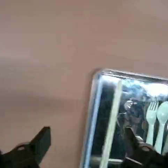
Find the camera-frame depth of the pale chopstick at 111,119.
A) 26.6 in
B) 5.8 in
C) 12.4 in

C)

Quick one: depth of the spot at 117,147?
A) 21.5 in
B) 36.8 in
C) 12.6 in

C)

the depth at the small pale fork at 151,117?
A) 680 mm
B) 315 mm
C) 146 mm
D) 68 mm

B)

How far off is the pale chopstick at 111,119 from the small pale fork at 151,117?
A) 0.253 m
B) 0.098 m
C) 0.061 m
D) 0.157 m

B)

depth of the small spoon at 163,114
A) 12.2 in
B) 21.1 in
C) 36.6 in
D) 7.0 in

A)

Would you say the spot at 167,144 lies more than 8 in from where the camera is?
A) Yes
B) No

A)

